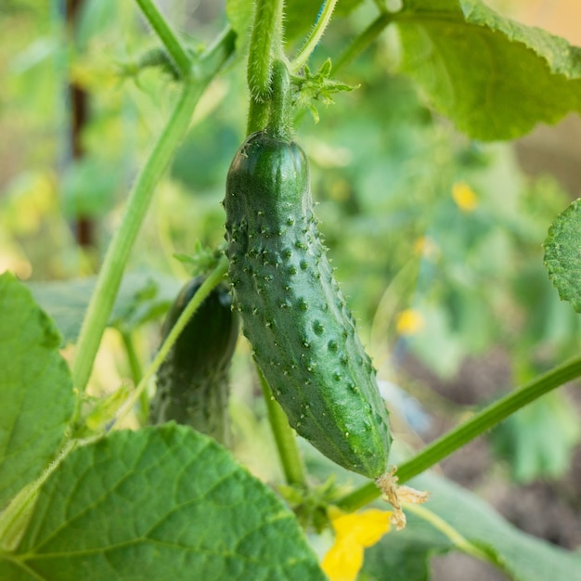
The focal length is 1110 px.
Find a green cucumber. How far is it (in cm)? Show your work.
Pixel: (299, 306)
Opposite edges: (246, 139), (355, 471)
Size in pixels = √((355 - 246)² + (471 - 139)²) = 349 px
True size ≈ 10.2 cm
Distance = focal length · true size / size in pixels = 1110 · 10.2 / 349 = 32.4 cm
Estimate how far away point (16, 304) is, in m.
0.287
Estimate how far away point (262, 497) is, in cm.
29.6
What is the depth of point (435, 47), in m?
0.429
